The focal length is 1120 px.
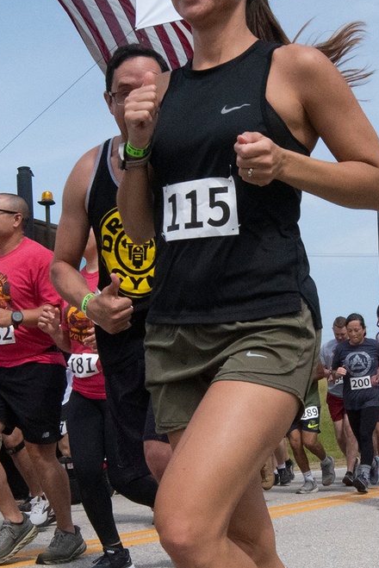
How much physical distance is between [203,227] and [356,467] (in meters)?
9.48

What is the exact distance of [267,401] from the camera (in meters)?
2.38

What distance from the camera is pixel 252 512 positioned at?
8.58 feet

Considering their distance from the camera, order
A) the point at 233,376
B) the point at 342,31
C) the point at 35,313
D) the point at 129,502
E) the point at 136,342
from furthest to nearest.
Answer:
the point at 129,502 > the point at 35,313 > the point at 136,342 > the point at 342,31 > the point at 233,376

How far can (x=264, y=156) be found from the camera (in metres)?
2.30

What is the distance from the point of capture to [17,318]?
5.79 m

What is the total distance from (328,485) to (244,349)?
10322mm

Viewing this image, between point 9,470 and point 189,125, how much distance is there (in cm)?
715

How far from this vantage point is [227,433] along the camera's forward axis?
230cm

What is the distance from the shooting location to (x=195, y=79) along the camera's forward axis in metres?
2.77

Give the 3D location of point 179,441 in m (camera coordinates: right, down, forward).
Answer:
(-0.02, 0.36, 2.54)

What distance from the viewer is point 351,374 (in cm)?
1210

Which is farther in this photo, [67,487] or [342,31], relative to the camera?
[67,487]

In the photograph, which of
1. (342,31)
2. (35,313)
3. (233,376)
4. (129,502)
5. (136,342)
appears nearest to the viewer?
(233,376)

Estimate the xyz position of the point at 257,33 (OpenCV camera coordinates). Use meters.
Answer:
(0.18, -0.66, 2.92)

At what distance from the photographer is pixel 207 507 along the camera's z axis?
224 centimetres

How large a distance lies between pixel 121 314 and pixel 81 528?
14.2 feet

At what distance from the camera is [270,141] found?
2320 mm

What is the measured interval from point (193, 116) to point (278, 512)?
22.0 feet

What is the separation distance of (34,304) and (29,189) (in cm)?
486

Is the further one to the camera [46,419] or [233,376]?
[46,419]

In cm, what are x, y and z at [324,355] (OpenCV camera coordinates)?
(158, 83, 1317)

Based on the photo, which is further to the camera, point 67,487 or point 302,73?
point 67,487
